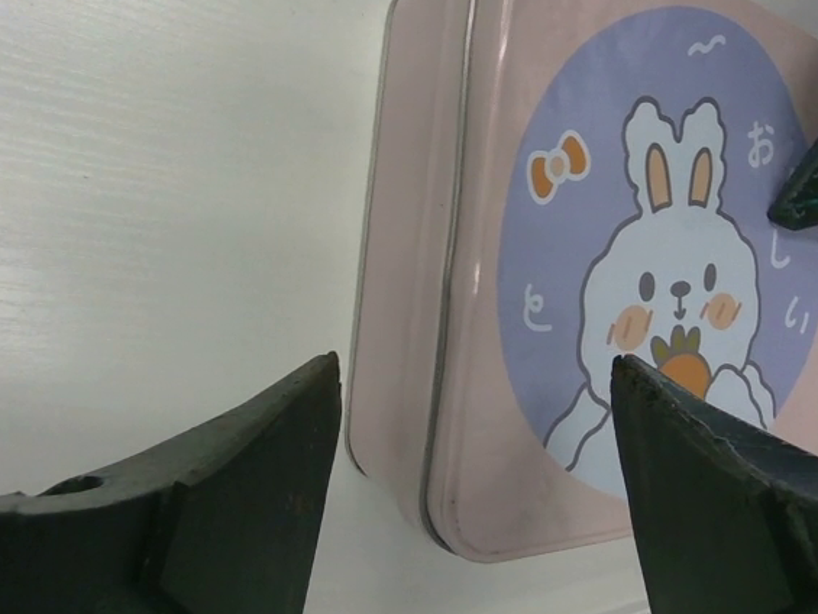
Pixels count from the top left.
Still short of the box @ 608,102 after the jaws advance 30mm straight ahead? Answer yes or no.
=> yes
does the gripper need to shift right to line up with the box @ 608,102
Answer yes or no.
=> yes
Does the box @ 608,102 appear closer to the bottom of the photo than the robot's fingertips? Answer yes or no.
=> no
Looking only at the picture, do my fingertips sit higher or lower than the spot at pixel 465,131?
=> lower
